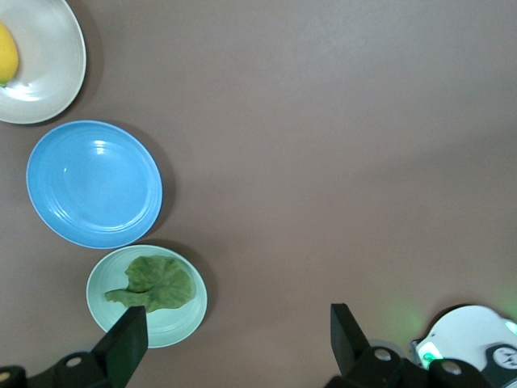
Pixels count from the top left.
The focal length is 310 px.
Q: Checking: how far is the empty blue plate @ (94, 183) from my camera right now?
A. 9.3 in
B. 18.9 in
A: B
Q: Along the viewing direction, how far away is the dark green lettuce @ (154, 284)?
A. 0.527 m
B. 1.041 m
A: A
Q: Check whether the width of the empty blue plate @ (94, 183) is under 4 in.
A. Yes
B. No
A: B
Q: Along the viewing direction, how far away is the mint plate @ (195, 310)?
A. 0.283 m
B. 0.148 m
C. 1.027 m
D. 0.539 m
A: D
